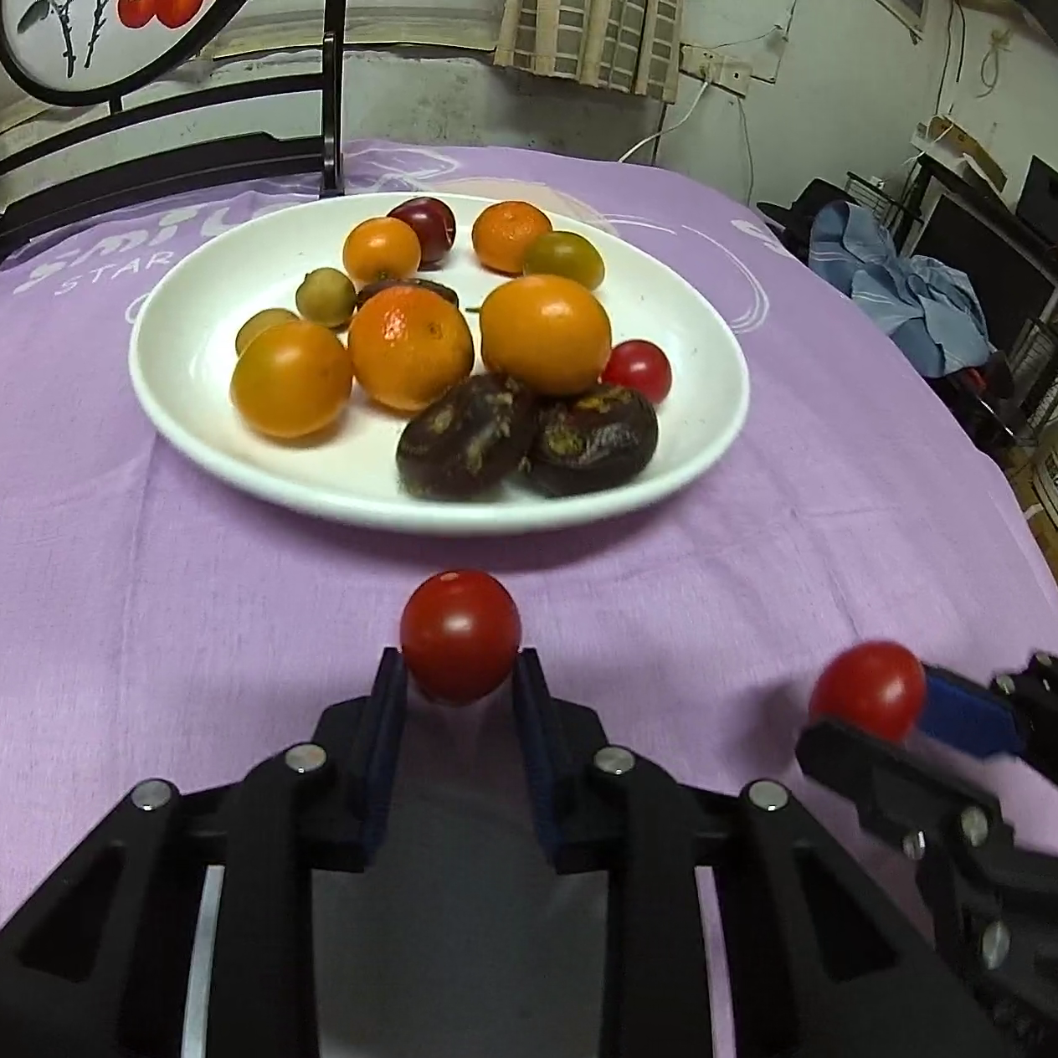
Q: To slide the white plate at <300, 232> toward the centre of the photo, which side of it should I push, left or right? Return JSON.
A: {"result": "left"}
Q: Poking the white plate at <300, 232> so it moves away from the image's vertical centre line: left or right side? Return JSON.
A: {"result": "right"}
